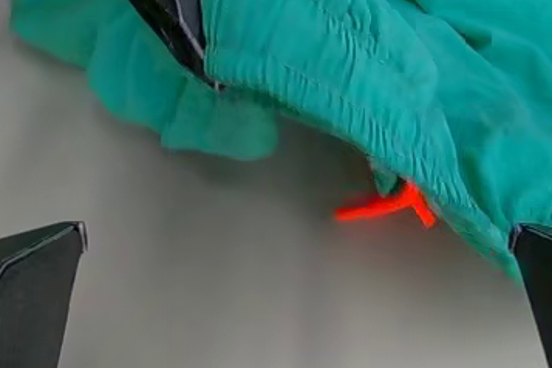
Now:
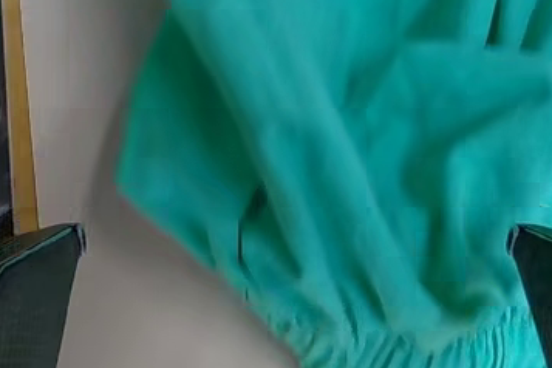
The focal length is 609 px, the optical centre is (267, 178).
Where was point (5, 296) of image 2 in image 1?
on the gripper
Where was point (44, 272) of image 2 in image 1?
on the gripper
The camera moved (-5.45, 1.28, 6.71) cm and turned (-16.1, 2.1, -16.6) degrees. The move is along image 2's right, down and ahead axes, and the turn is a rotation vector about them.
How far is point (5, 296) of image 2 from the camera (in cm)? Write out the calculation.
In image 1: it moves with the camera, so can't triangulate
Estimated depth: about 7.3 cm
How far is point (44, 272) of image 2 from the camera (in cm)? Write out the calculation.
In image 1: it moves with the camera, so can't triangulate
Estimated depth: about 8.7 cm
